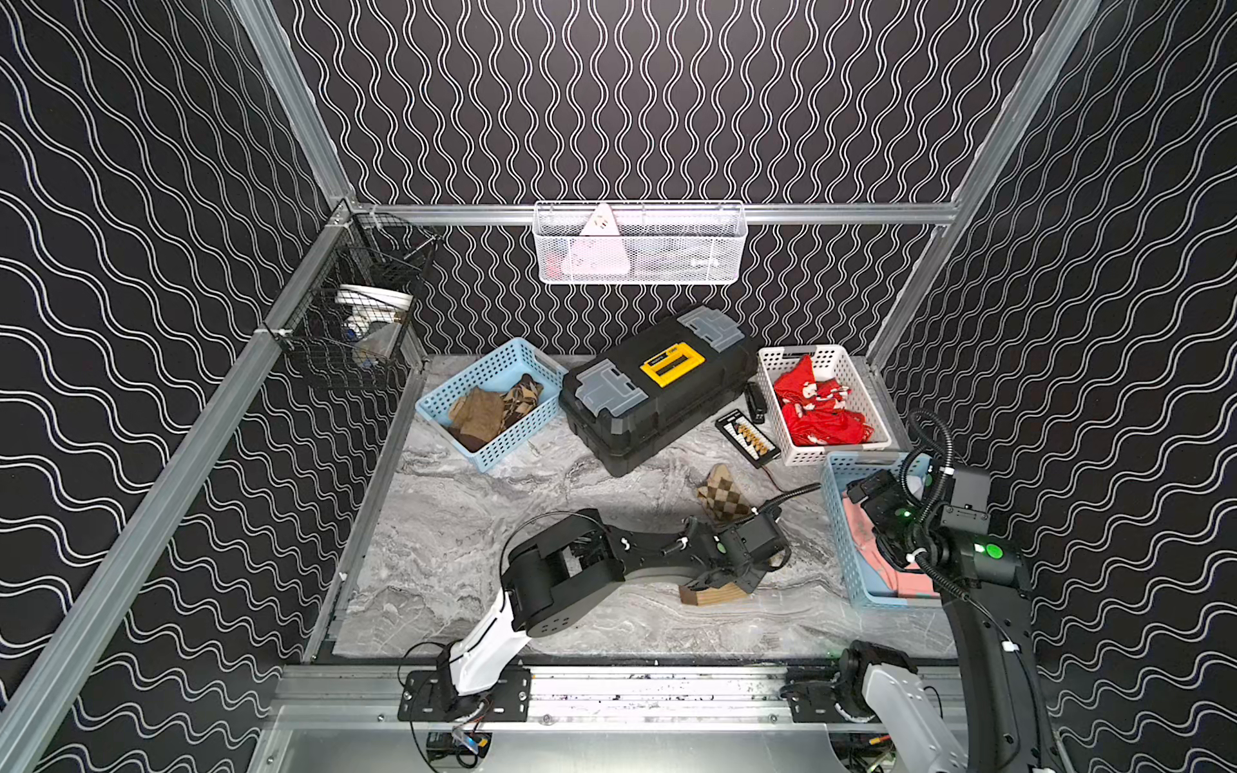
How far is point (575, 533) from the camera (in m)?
0.529
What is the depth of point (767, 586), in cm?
87.5
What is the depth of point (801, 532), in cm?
93.7
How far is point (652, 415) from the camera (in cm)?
90.9
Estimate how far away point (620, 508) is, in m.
0.967
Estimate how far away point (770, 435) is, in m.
1.075
